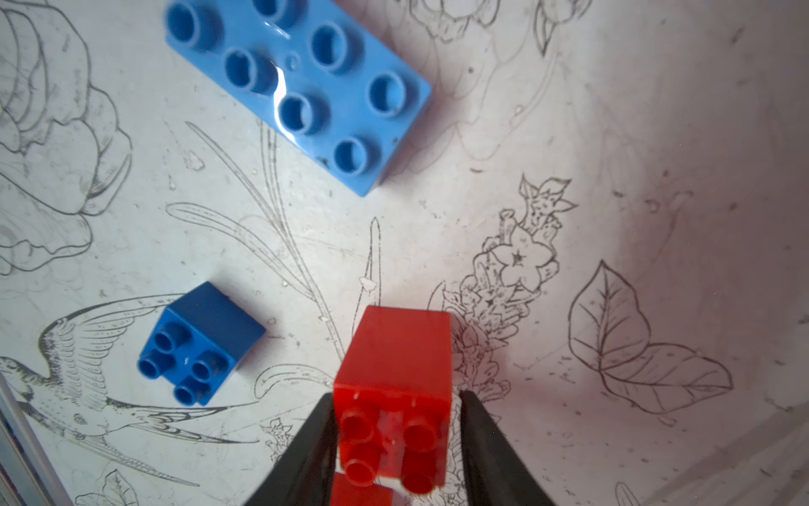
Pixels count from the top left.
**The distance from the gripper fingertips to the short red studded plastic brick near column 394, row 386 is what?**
23 millimeters

